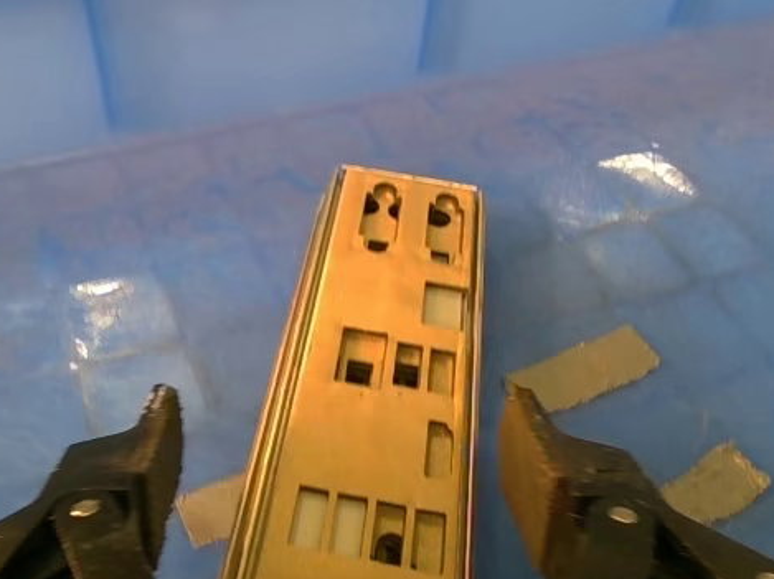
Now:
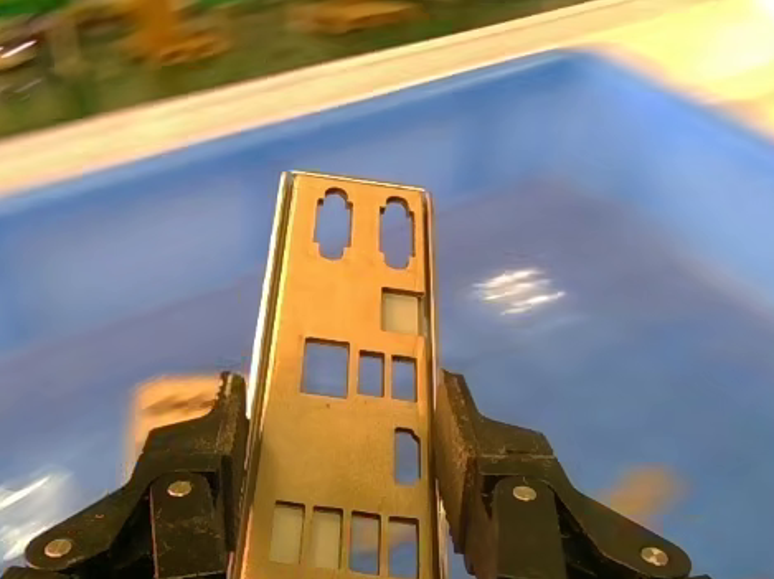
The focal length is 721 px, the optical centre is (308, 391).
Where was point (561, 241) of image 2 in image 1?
out of view
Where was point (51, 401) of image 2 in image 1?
[169, 194]
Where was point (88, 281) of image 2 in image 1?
[226, 55]
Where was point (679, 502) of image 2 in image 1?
out of view
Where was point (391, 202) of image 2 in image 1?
moved
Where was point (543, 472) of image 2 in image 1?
on the gripper
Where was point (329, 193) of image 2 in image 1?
moved
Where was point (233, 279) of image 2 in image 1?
[394, 88]
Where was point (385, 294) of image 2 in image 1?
moved
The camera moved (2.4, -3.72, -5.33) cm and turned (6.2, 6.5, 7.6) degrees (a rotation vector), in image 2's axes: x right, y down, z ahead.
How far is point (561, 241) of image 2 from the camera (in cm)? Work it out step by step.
Match in image 1: out of view, so can't triangulate
Estimated depth ≈ 39.6 cm
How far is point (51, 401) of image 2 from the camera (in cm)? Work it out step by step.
Match in image 1: (169, 194)
Lens distortion: small
With the camera's turn undone = (169, 194) rotated by (-6.2, -6.5, -7.6) degrees = (66, 296)
Disparity in y = 296 - 401 = -105 px
Pixels from centre = 296 - 391 = -95 px
Depth = (focal length * move down - pixels from centre * move ahead) / disparity = (721 * (-3.72) - (-95) * (-5.33)) / (-105) = (-2682.12 - 506.35) / (-105) = -3188.47 / (-105) = 30.4 cm
